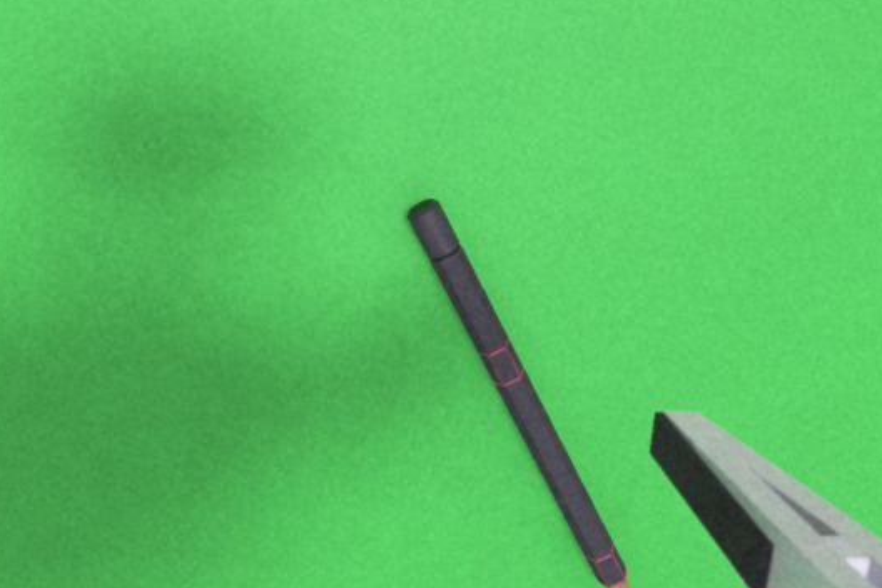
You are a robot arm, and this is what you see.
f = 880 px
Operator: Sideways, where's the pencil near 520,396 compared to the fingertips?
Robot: right 6.5 cm
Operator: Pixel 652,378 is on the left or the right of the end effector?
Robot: right
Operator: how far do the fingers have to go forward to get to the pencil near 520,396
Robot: 10.3 cm
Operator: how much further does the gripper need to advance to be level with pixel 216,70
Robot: 11.0 cm
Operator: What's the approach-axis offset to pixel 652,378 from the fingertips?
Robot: 11.1 cm
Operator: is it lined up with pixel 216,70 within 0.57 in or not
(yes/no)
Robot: no
